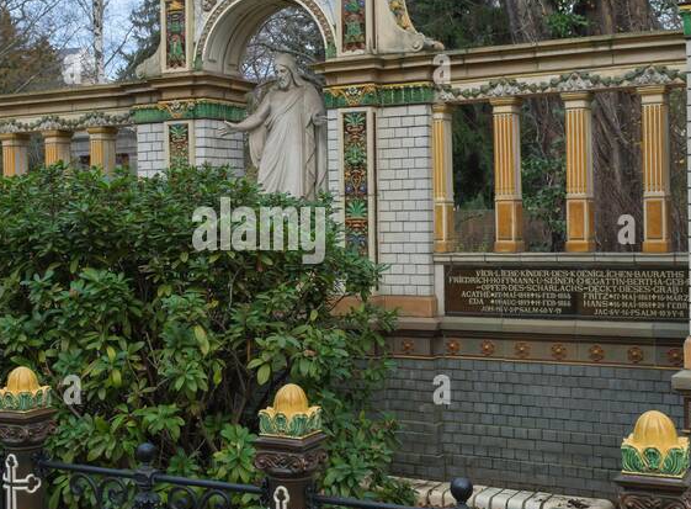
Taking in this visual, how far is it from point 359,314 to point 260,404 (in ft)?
3.17

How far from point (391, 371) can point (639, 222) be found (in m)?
5.96

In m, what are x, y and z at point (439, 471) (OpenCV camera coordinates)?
(0.78, 1.84, 8.44)

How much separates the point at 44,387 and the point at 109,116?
5974 mm

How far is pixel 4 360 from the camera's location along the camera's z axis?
657 cm

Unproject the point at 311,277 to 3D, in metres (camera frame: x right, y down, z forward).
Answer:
(-0.25, 0.17, 7.02)

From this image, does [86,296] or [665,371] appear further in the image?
[665,371]

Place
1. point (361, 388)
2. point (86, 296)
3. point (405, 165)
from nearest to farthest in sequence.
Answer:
point (86, 296), point (361, 388), point (405, 165)

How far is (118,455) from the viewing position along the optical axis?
19.6 feet

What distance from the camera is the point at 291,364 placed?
21.3ft

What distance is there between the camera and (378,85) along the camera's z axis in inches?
351

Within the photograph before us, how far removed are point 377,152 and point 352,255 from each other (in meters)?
1.89

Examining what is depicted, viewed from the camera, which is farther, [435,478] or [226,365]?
[435,478]

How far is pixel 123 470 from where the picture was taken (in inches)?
217

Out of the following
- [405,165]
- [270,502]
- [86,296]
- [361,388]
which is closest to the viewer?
[270,502]

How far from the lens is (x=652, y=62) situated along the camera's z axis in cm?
801

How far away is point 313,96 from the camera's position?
378 inches

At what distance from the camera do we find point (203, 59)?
983 centimetres

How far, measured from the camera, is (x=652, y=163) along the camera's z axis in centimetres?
850

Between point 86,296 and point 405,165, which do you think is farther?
point 405,165

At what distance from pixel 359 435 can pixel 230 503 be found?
4.31ft

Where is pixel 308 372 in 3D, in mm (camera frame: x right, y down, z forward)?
(-240, 749, 6259)

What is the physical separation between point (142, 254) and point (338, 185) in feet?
9.44
